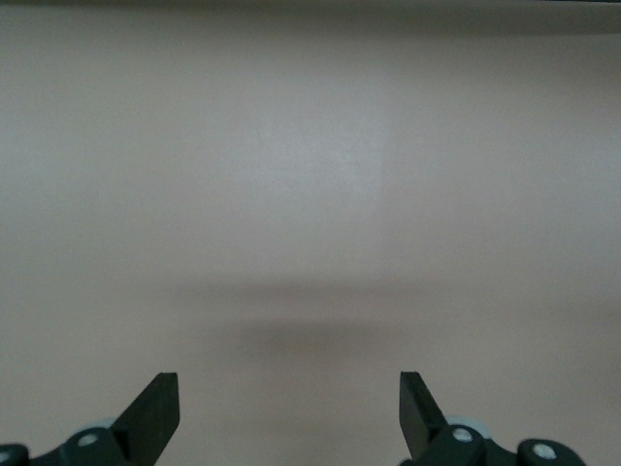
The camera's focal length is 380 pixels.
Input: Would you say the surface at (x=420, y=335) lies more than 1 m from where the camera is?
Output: no
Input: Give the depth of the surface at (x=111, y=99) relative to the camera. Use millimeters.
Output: Its depth is about 588 mm.
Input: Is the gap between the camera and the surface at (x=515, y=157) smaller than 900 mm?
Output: yes
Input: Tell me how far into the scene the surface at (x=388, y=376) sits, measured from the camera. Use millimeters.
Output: Close to 615 mm.
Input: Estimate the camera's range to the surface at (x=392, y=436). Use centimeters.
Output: 62.1 cm.
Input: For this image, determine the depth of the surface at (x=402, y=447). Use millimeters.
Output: Estimated at 621 mm.
